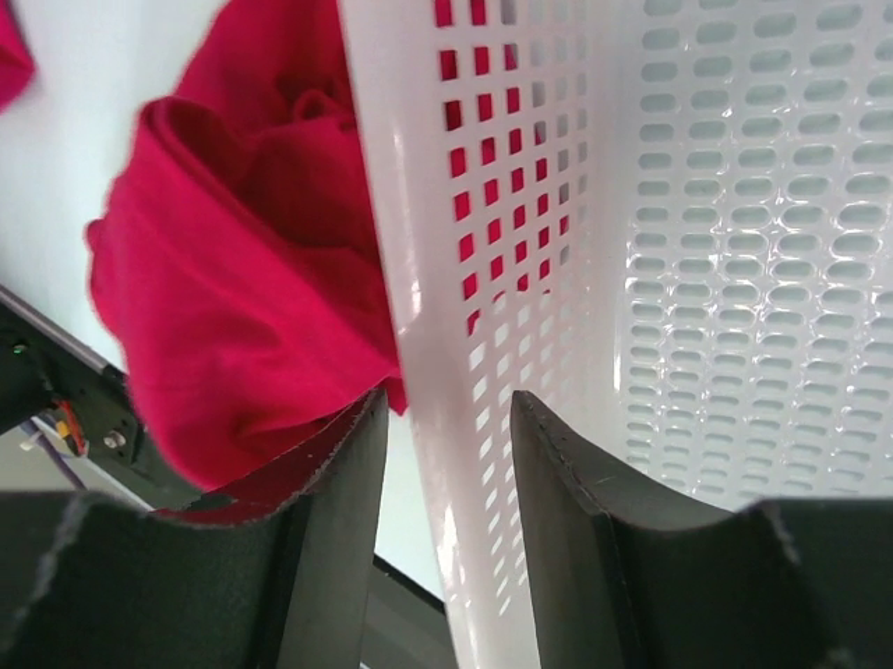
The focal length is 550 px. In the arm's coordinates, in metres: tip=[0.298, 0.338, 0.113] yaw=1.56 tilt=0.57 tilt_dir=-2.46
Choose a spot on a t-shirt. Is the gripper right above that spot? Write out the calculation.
T-shirt: at (237, 279)
Where the gripper would land: (448, 400)
Offset right in the image ≈ -0.066 m
Offset up in the image ≈ 0.026 m
Image right, in the arm's axes = (cos(yaw), sin(yaw)) = (cos(1.56), sin(1.56)) = (0.011, 1.000)
Image up, in the arm's axes = (-sin(yaw), cos(yaw)) = (-1.000, 0.011)
Move = offset right × image right + offset up × image up = -0.066 × (0.011, 1.000) + 0.026 × (-1.000, 0.011) = (-0.027, -0.066) m
New position = tip + move = (0.298, 0.338) + (-0.027, -0.066) = (0.271, 0.272) m
Distance to move = √((-0.027)² + (-0.066)²) = 0.071 m
Lined up (within 0.02 m)? 0.071 ≥ 0.02, so no
